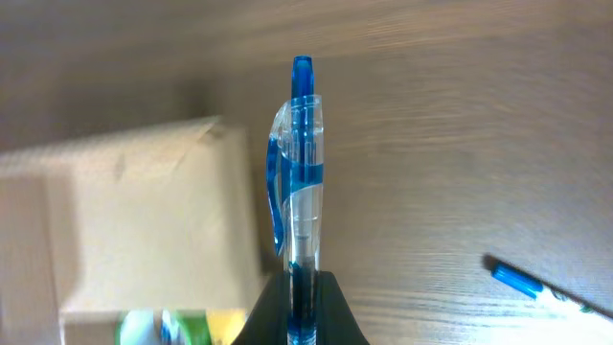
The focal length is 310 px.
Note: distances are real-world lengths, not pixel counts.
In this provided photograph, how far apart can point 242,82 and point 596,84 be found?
0.328m

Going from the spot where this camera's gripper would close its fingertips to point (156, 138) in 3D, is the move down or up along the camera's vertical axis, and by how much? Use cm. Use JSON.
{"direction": "up", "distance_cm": 5.9}

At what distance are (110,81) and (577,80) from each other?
486 mm

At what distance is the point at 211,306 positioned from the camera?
0.788 feet

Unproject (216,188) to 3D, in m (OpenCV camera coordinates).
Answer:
(-0.066, 0.013, 0.237)

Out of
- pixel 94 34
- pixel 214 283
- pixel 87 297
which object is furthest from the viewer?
pixel 94 34

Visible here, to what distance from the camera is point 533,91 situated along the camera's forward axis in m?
0.278

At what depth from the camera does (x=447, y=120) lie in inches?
11.56

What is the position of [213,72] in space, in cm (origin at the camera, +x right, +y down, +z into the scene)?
(-10.1, -11.0, 34.4)

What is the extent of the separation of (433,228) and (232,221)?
0.190 m

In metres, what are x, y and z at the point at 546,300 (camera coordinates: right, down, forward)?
(0.219, 0.116, 0.278)

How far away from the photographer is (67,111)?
38.8 centimetres

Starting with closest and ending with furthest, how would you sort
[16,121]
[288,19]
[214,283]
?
[214,283], [288,19], [16,121]

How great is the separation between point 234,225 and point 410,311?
19.7cm

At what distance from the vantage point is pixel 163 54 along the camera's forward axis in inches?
14.07

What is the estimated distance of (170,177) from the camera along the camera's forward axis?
0.808ft

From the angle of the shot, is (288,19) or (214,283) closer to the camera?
(214,283)

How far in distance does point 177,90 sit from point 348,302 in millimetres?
297

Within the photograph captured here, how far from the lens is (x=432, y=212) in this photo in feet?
0.977

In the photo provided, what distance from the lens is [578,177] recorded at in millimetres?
271

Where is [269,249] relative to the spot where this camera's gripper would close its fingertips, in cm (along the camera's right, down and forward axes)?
(-3.6, 4.9, 23.8)

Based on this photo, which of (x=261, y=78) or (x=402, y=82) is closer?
(x=402, y=82)

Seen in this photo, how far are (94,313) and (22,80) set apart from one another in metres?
0.336

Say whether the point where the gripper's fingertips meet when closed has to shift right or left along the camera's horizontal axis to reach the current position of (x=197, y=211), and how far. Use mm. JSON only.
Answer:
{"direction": "left", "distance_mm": 82}

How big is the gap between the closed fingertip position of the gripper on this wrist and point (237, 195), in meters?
0.148

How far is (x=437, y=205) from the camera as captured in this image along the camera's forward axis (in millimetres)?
297
